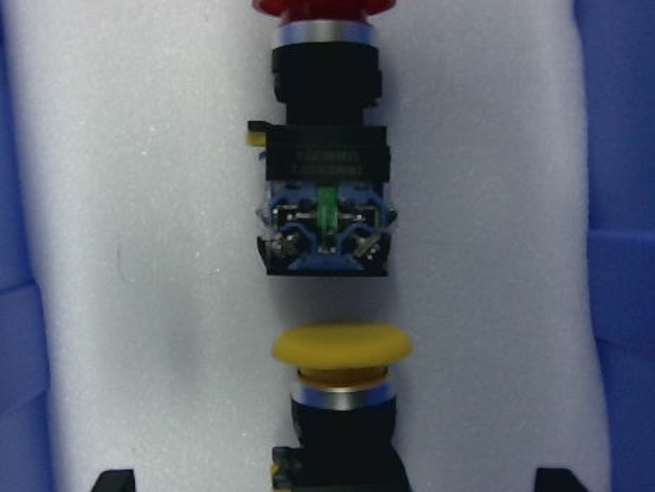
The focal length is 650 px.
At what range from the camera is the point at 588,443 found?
0.208 metres

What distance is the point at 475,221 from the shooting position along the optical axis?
7.99 inches

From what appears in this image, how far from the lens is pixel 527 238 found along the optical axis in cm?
20.4

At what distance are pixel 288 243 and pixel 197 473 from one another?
0.273 feet

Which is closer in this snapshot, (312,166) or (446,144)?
(312,166)

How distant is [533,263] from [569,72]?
5.9 centimetres

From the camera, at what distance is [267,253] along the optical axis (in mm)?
171

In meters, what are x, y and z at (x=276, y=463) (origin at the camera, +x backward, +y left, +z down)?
(-0.188, 0.015, 0.063)

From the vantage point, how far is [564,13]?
0.200 m

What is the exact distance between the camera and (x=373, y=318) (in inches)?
7.98

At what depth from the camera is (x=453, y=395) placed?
0.205 meters

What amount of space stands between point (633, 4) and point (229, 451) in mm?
169

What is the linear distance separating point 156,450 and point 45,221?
0.079 m

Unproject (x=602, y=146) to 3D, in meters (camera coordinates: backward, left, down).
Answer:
(-0.194, -0.079, -0.029)

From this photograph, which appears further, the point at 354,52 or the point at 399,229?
the point at 399,229

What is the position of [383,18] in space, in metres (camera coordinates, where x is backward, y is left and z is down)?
(-0.198, -0.017, -0.069)

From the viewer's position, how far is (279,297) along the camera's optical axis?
0.658 ft

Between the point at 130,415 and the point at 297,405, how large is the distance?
57mm

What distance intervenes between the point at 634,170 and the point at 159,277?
13.8 cm

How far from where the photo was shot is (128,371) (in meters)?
0.198

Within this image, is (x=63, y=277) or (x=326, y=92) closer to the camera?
(x=326, y=92)
